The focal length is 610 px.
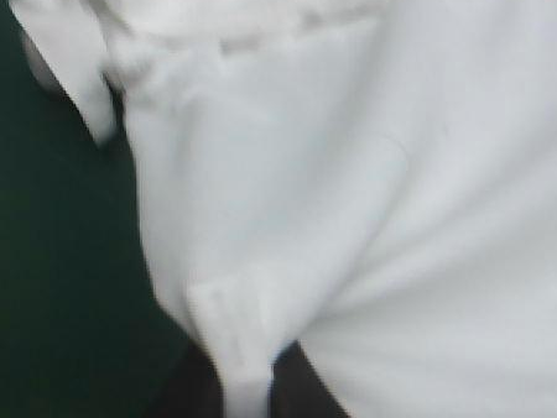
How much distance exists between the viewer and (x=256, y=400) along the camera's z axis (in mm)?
98

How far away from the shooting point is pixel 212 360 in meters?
0.100

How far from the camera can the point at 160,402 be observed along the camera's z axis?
0.087 metres

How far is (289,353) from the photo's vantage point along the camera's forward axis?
0.103m

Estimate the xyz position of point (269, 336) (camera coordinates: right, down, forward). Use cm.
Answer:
(-0.2, 2.3, 11.0)

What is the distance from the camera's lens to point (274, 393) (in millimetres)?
91

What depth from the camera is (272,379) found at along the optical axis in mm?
95

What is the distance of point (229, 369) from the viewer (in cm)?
9.9

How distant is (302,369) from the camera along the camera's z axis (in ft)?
0.319

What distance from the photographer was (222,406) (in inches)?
3.55
